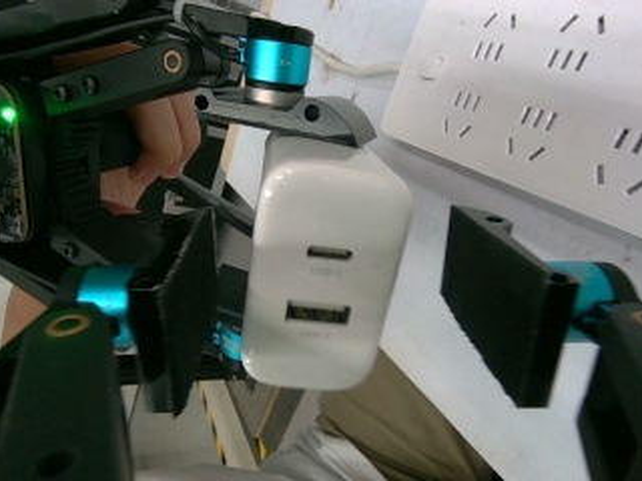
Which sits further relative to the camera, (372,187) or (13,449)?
(372,187)

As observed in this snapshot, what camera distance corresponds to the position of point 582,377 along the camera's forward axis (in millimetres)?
197

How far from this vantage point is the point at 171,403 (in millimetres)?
75

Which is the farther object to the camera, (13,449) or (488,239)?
(488,239)

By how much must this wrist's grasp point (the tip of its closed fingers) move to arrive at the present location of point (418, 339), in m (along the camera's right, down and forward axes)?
(0.059, 0.053, 0.162)

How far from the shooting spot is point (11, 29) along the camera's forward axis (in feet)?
0.36

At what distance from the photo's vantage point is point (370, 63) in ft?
1.13

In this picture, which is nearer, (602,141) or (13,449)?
(13,449)

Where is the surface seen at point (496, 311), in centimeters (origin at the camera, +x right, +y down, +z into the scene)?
(3.5, 1.4, 9.0)

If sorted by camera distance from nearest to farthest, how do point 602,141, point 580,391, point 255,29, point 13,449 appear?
point 13,449 < point 255,29 < point 602,141 < point 580,391

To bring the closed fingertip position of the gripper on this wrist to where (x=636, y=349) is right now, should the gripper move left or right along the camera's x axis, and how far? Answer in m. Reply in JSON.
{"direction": "right", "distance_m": 0.046}

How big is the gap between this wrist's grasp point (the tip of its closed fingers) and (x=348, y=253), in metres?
0.03

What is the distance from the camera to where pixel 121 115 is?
0.16m

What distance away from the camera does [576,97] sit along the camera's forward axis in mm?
185

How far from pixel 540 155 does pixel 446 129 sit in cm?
5.6

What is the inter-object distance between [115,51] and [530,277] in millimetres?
122

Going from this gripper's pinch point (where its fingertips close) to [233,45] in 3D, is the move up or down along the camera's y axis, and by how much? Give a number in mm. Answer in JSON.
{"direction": "up", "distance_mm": 58}

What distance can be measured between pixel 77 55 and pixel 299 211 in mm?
91

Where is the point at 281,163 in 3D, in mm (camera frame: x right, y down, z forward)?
(-8, -15, 82)

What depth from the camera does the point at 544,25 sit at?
200 millimetres

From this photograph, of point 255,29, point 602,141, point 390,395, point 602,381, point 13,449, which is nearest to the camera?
point 13,449

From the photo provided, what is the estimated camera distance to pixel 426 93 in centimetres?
25.2

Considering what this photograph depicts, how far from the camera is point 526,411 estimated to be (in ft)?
0.70

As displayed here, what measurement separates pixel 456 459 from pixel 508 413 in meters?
0.23

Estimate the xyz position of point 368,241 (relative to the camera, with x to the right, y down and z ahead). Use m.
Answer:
(0.009, 0.000, 0.084)

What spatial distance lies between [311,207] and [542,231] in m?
0.18

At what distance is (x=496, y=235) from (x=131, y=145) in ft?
0.47
